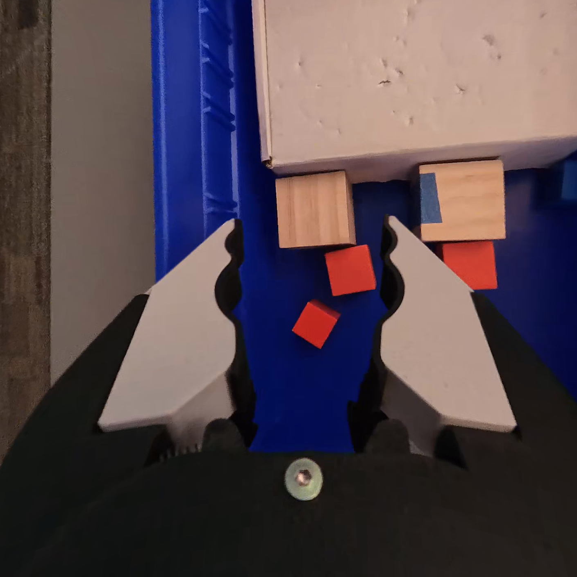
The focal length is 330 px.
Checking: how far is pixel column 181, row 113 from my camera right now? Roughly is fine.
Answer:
13 centimetres
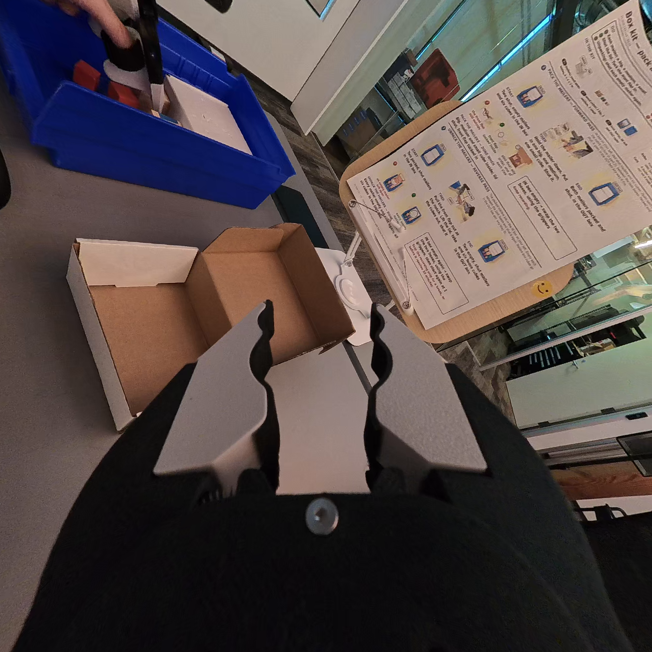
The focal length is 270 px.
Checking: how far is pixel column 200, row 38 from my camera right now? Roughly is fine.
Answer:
225 centimetres
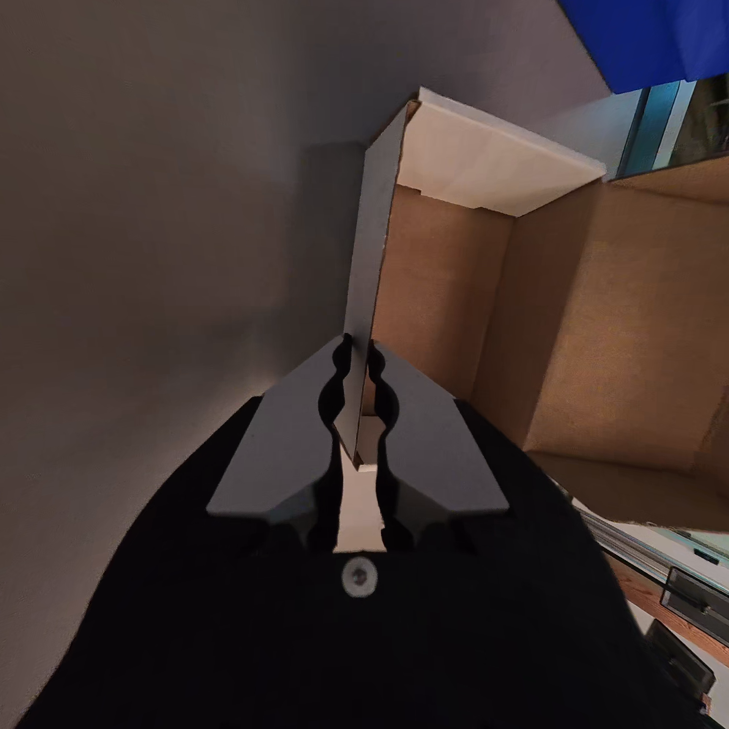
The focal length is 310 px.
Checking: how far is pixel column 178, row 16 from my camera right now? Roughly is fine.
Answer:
10 centimetres
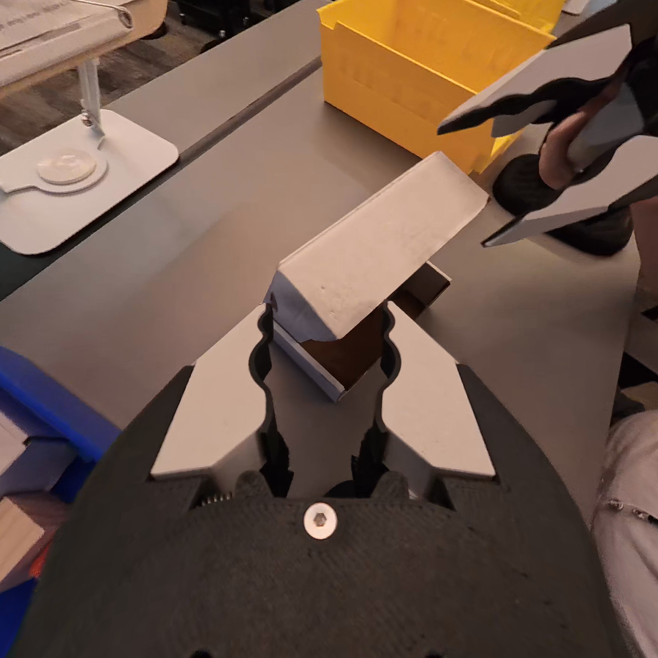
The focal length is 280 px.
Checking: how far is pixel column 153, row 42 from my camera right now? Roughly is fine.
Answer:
175 centimetres
